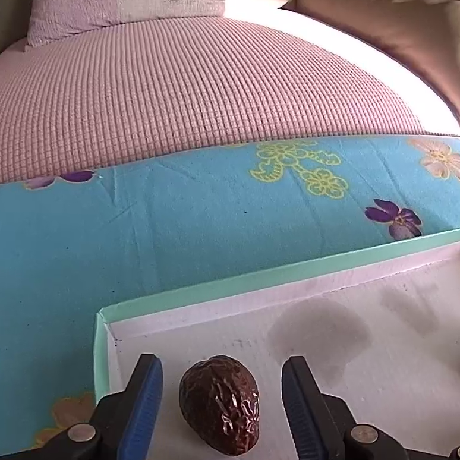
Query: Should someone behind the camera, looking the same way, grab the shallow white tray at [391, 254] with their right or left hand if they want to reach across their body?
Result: left
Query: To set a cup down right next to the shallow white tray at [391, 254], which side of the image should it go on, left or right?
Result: right
